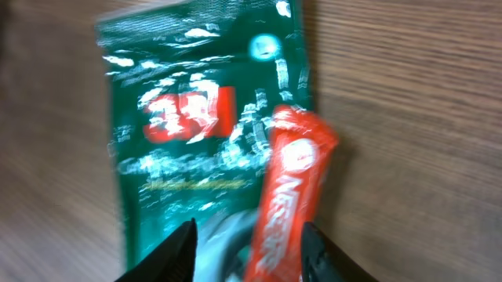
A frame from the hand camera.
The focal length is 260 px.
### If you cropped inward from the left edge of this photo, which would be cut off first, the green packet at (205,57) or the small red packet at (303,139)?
the green packet

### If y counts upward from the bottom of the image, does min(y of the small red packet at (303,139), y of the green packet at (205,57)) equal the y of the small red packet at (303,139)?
yes

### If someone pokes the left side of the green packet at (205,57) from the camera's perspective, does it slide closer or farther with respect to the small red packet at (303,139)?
closer

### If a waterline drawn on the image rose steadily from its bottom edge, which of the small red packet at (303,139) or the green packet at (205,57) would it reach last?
the green packet

